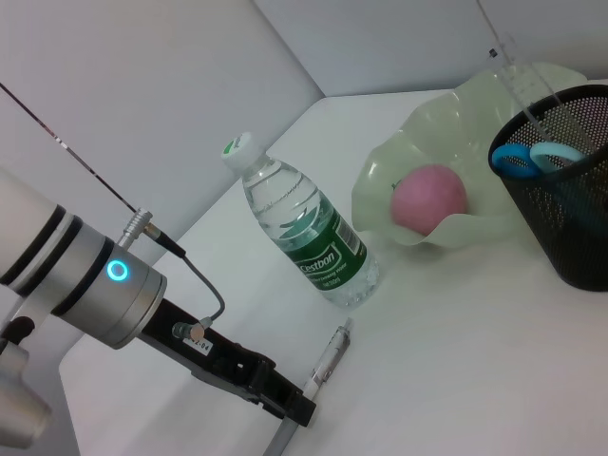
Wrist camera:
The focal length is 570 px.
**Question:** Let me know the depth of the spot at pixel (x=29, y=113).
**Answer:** 32.1 in.

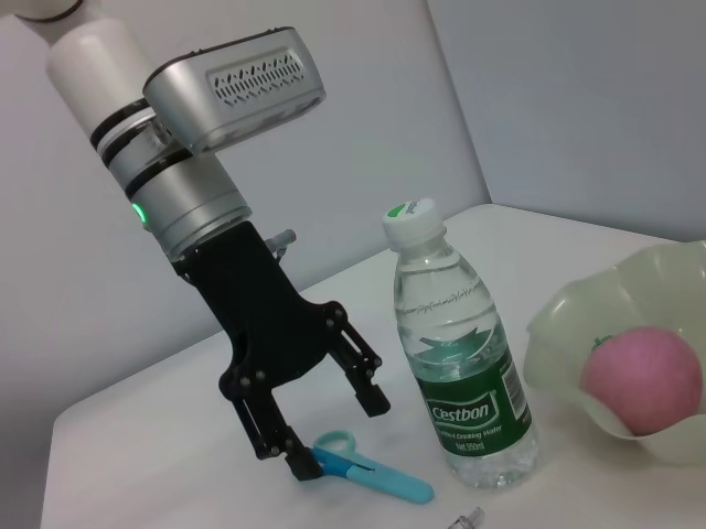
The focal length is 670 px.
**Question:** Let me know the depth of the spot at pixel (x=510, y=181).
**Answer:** 33.0 in.

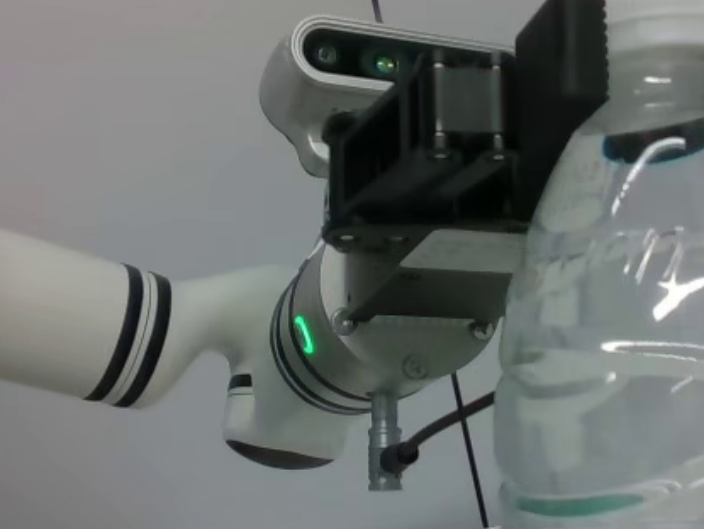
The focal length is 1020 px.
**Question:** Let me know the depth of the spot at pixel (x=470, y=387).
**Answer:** 30.0 in.

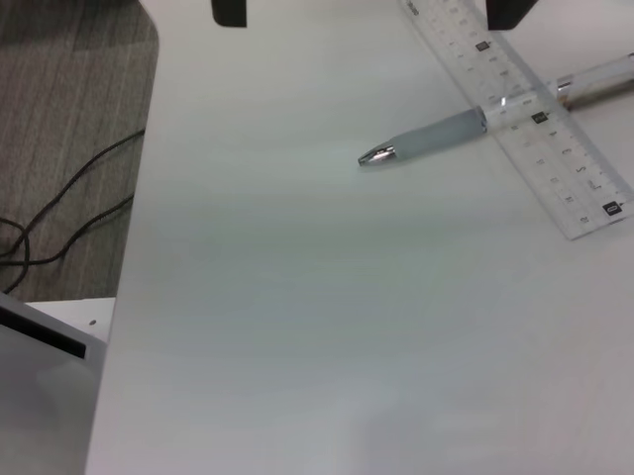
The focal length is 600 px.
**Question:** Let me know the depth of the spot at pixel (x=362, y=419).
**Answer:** 8.7 in.

